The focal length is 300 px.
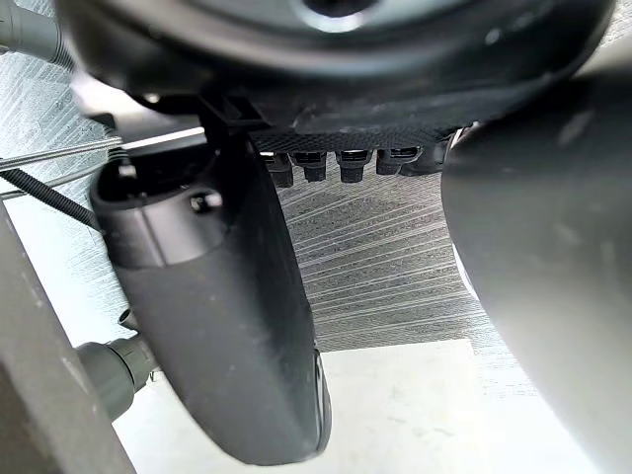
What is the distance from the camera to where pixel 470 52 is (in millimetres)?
45

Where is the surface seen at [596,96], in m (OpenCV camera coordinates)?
(0.079, -0.042, 0.084)

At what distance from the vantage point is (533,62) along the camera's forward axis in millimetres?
46

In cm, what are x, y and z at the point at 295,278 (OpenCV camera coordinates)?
(-0.8, 1.1, 8.4)

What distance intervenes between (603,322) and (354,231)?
557 mm

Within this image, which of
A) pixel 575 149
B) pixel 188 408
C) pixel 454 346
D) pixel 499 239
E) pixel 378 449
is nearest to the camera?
pixel 188 408

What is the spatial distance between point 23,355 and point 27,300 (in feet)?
0.103

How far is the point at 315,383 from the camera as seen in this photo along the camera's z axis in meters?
0.090

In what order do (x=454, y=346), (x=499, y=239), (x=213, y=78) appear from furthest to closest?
1. (x=454, y=346)
2. (x=499, y=239)
3. (x=213, y=78)

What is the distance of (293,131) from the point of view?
6.8cm

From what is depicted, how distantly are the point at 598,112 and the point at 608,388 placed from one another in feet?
0.372

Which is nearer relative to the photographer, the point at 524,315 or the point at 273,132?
the point at 273,132

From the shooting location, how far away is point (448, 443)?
414 mm

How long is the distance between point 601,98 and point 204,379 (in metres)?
0.128

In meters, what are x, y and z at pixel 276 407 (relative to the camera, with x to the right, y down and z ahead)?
(-0.012, 0.041, 0.074)

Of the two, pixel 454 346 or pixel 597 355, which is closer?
pixel 597 355

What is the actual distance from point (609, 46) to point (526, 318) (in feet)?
0.343

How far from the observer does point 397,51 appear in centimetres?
4.4

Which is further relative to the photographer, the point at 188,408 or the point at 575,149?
the point at 575,149

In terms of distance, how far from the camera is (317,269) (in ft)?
2.353

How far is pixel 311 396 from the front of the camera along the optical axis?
0.085 metres

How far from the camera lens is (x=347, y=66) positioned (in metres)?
0.046

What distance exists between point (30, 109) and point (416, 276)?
1.231 m
